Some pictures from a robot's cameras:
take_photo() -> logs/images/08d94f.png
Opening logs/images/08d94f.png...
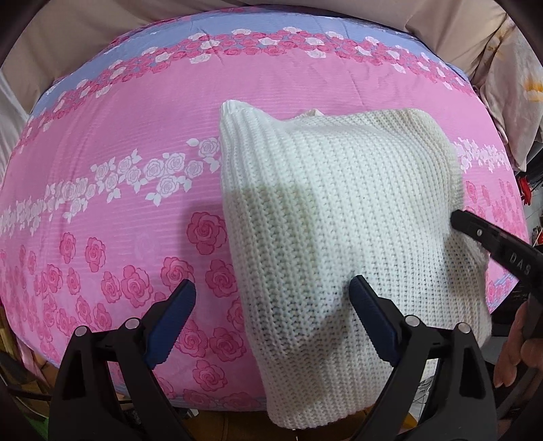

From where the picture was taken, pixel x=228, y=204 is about 5.0 in away.
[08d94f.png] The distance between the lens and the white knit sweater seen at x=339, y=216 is 4.6 in.
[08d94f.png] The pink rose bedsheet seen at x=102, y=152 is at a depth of 7.8 in.
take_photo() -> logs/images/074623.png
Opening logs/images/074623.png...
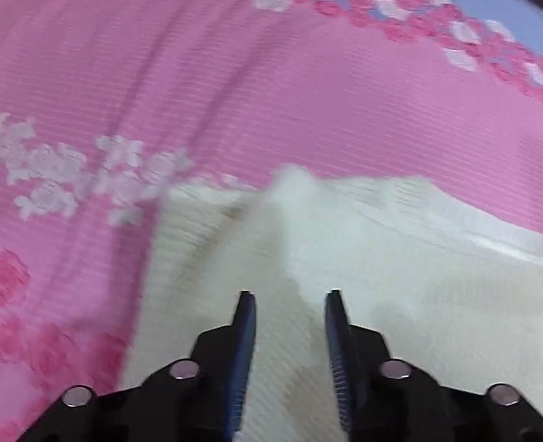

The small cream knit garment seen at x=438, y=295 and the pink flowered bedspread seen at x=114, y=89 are 10.3 in apart.
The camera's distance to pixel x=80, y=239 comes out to 8.0 in.
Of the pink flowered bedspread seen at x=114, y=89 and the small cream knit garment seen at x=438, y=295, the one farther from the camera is the pink flowered bedspread.
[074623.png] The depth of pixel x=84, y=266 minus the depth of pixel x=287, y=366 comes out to 1.5 in.
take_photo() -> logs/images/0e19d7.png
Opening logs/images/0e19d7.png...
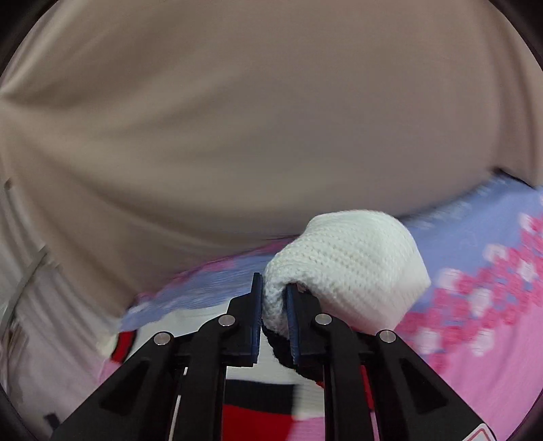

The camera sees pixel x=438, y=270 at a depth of 8.7 in.
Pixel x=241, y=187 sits 13.5 in from the camera.
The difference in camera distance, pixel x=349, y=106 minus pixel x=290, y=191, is -4.2 in.
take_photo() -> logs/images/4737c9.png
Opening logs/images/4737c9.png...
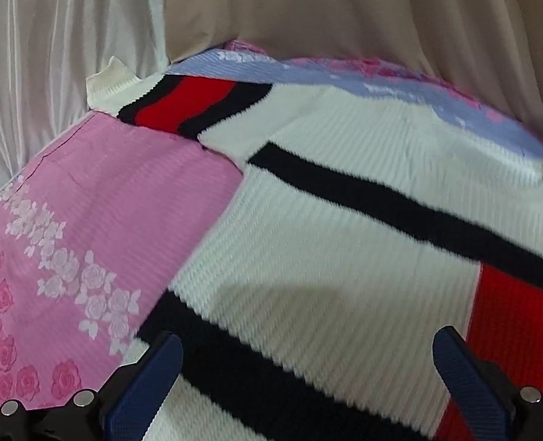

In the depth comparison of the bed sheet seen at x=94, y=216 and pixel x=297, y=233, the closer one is pixel x=297, y=233.
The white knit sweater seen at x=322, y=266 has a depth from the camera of 9.6 in.
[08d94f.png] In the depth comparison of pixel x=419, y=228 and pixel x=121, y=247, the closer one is pixel x=419, y=228.
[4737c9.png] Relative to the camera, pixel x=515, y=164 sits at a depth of 12.4 in.
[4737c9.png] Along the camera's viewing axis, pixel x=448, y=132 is 13.8 in out.
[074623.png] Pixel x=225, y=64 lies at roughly 10.3 in from the camera.
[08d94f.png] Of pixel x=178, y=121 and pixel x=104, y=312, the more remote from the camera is pixel x=178, y=121.
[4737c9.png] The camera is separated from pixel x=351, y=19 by 20.1 in.
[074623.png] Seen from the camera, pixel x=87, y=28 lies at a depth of 10.7 in.
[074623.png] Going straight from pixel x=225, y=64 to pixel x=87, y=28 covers 5.8 in.
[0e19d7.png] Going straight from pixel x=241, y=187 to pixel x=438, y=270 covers 13.1 in.
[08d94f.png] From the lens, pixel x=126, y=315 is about 6.1 in away.
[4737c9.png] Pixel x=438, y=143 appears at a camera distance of 13.1 in.
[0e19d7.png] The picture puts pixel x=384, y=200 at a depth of 12.7 in.
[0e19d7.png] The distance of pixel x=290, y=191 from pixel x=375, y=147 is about 6.1 in.
